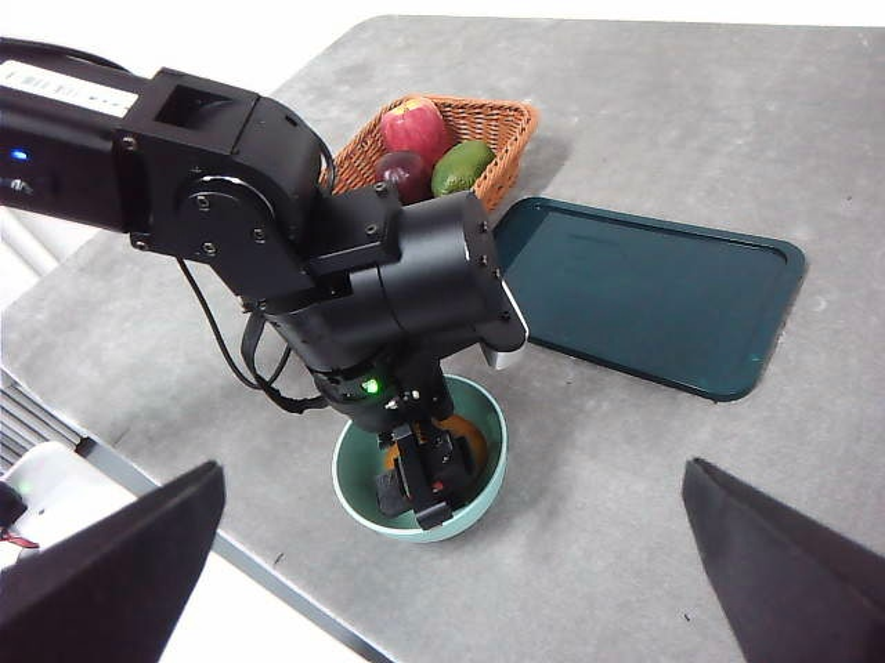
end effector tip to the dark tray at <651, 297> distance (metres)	0.423
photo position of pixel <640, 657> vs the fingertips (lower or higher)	lower
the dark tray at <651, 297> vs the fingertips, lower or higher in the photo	higher
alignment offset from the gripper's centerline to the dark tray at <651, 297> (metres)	right by 0.162 and down by 0.088
